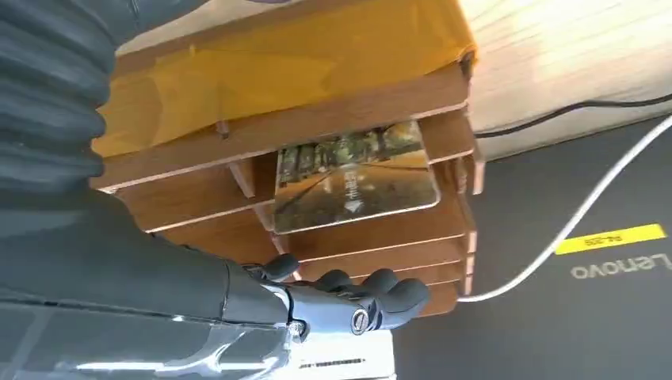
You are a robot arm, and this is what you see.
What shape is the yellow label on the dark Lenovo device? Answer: A long, thin rectangle
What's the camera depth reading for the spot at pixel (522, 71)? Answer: It's about 0.228m away.
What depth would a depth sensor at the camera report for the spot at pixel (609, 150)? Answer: Estimated at 0.305m.
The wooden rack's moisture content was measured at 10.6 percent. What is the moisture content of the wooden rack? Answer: 10.6 percent
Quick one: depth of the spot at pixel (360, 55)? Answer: About 0.139m.
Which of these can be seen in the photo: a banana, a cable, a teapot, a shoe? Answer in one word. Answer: Cable
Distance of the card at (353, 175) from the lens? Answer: Approximately 0.118m.
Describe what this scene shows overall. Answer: A dark robotic hand and arm reach in from the left toward a brown wooden rack with several levels, where a card printed with a tree-lined scene is resting. Orange translucent material covers the top part of the rack. To the right are a dark Lenovo device with a yellow label, a white cable and a black cable on a light wooden surface.
